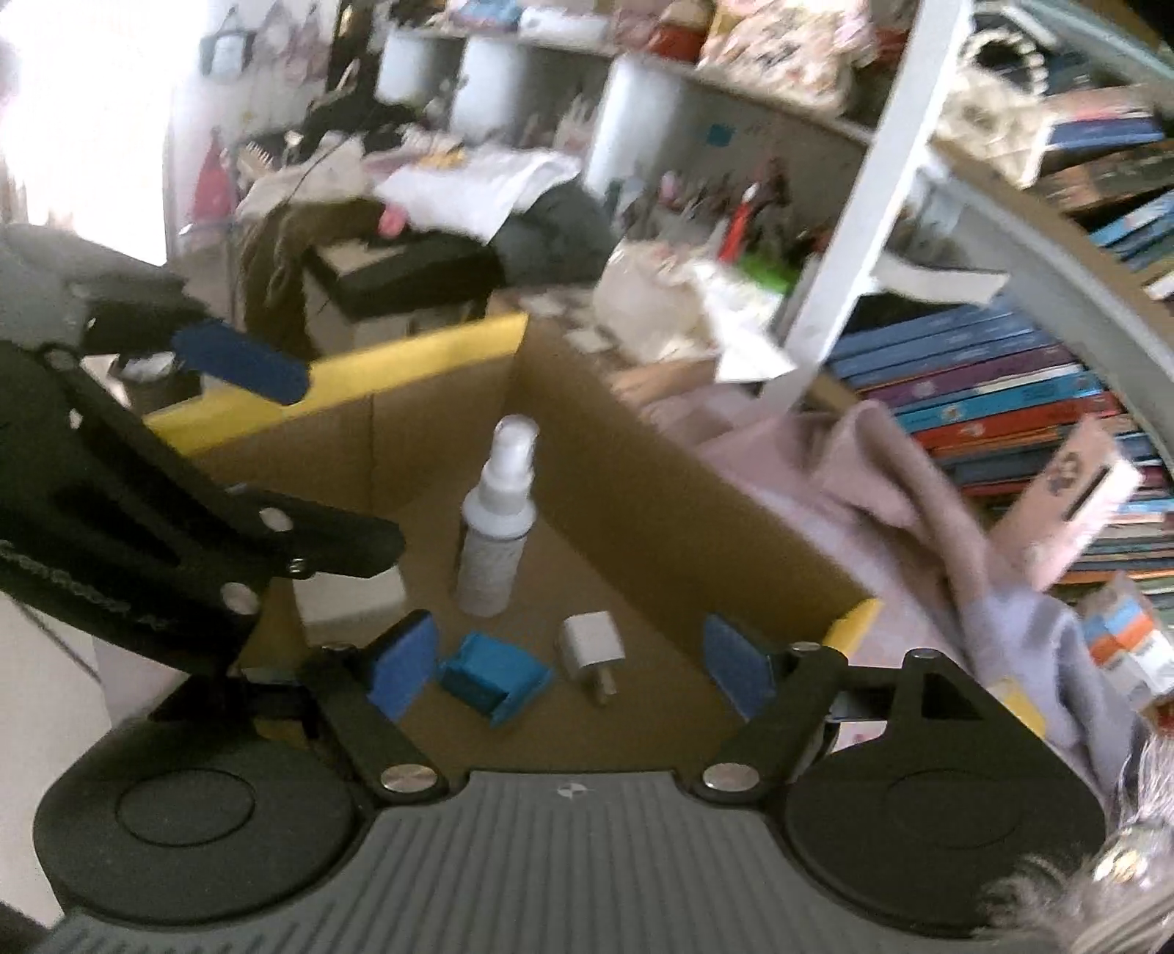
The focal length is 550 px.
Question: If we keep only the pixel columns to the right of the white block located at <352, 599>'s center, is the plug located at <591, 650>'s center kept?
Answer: yes

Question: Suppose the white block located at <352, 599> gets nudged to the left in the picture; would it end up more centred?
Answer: no

